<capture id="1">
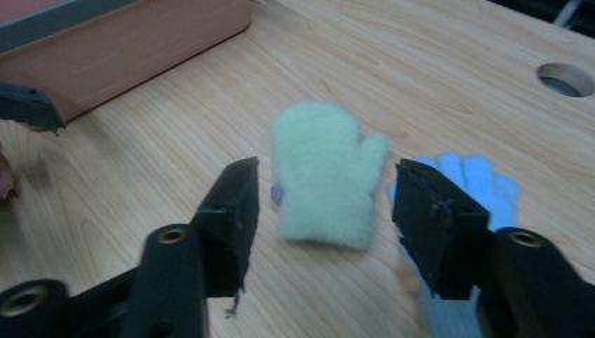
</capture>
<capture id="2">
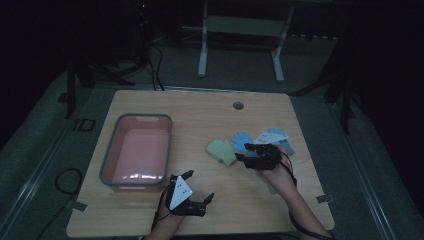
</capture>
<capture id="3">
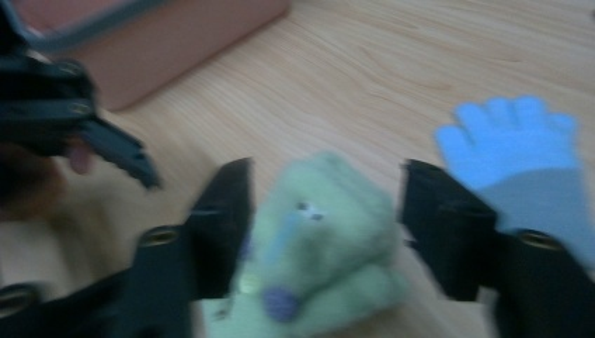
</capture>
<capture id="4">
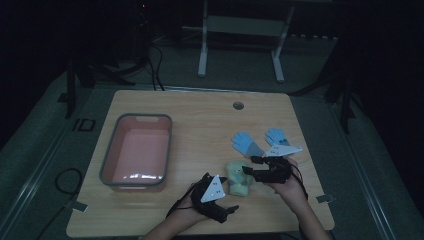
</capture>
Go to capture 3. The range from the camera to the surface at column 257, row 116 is 27.0 centimetres.
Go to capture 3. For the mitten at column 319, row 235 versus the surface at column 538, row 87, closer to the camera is the mitten at column 319, row 235.
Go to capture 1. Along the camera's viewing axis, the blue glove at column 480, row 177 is 21.4 centimetres out.
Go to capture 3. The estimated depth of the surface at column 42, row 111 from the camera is 12.9 centimetres.
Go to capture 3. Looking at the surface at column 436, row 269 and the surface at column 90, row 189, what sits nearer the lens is the surface at column 436, row 269.
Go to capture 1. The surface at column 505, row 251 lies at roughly 6.2 centimetres from the camera.
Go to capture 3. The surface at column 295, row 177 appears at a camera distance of 16.9 centimetres.
